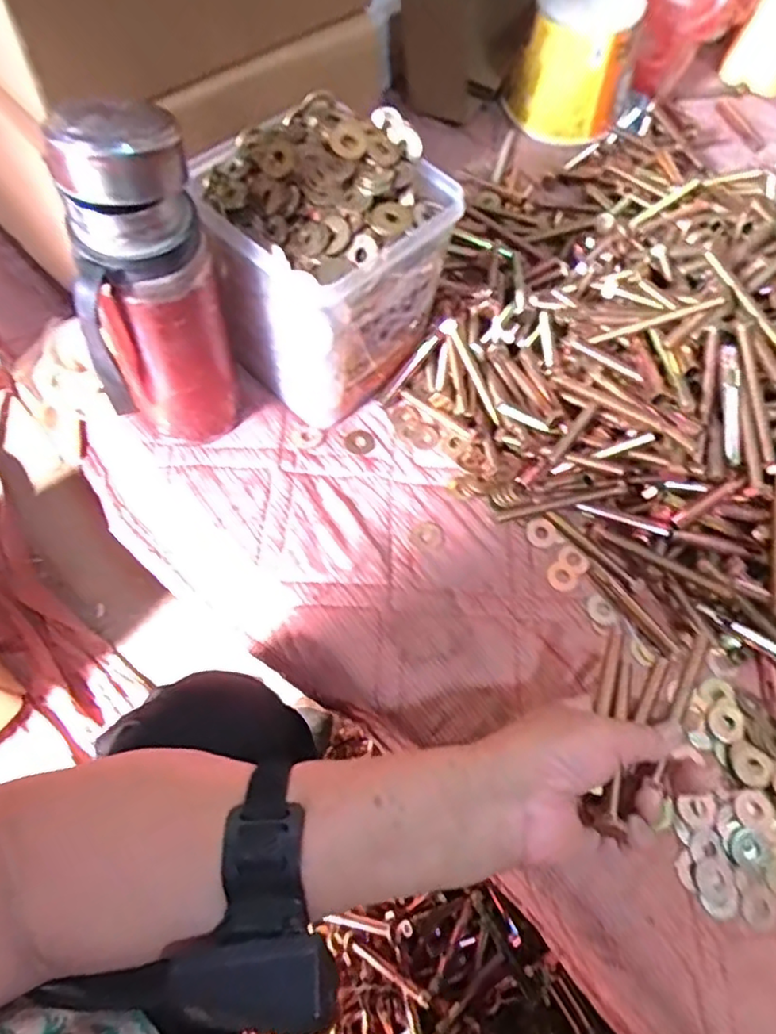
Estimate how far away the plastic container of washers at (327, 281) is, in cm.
47.8
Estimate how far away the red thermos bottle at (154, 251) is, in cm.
41.1
